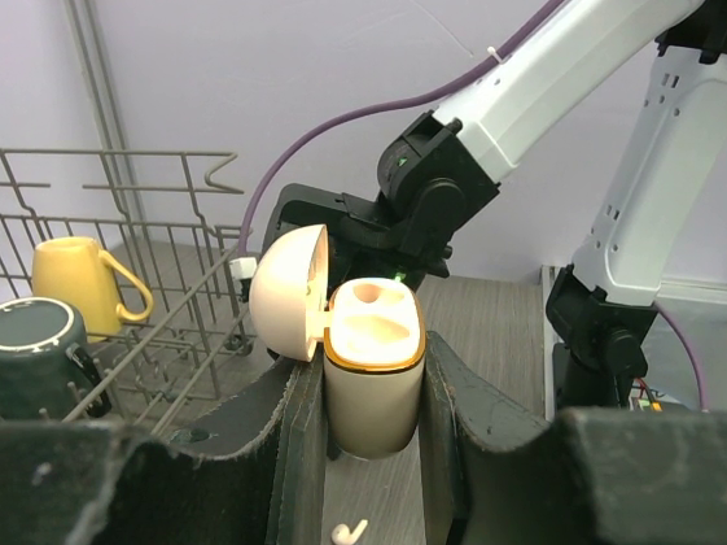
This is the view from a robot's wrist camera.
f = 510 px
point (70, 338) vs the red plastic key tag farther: not found
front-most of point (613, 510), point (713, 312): point (613, 510)
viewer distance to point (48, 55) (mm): 761
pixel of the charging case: (372, 354)
